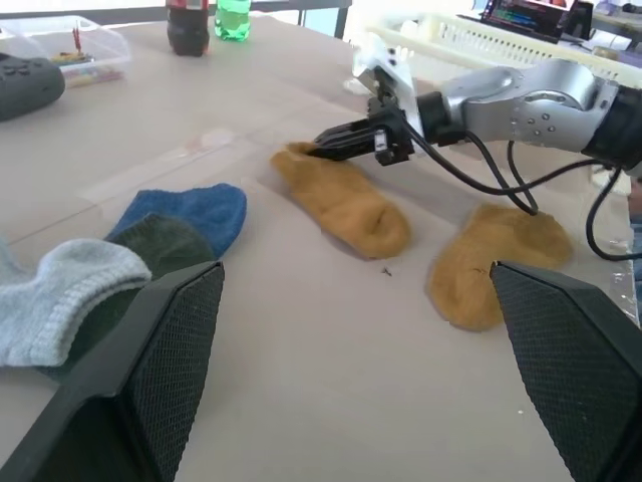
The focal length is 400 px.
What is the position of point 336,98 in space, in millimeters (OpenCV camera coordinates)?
(18, -200, 545)

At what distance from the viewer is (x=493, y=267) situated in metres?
0.107

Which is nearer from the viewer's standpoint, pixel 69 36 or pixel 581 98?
pixel 581 98

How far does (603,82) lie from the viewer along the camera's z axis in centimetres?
30.3

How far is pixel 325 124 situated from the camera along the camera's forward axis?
478 mm

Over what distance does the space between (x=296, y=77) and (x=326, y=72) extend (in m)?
0.064

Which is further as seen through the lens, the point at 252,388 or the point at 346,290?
the point at 346,290

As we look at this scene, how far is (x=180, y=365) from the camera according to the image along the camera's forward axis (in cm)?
7.4

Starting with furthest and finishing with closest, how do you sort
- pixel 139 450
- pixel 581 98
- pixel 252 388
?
pixel 581 98
pixel 252 388
pixel 139 450

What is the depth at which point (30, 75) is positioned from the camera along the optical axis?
375 mm

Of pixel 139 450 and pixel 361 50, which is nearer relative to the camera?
pixel 139 450

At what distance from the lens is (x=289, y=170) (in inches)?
13.60

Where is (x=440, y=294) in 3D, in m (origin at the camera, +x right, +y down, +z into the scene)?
(0.082, 0.036, 0.276)

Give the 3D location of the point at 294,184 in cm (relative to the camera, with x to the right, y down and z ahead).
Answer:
(-2.5, -5.1, 34.4)

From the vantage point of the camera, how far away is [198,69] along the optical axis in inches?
21.80

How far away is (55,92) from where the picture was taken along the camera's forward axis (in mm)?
398

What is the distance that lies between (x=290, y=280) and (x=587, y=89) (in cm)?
26.7

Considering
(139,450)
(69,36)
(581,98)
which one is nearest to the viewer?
(139,450)

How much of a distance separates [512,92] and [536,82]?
0.71 inches

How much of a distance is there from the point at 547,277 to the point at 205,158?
0.345m

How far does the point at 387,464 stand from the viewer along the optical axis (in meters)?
0.185

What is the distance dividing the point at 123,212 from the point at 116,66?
0.294m

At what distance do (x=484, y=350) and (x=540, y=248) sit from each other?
135 millimetres
